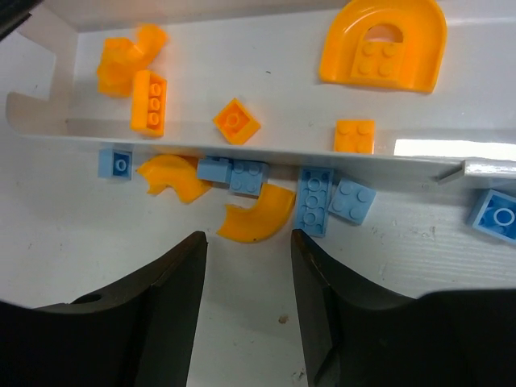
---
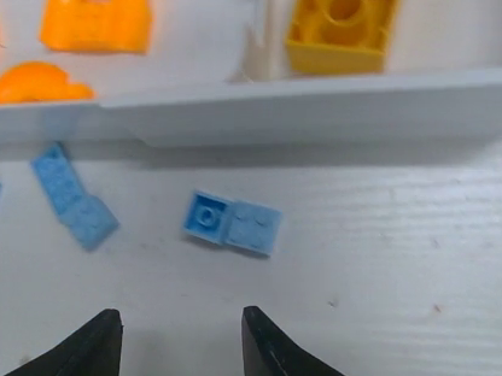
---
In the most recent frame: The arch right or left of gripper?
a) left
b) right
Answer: a
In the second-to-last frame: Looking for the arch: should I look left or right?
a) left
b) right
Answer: b
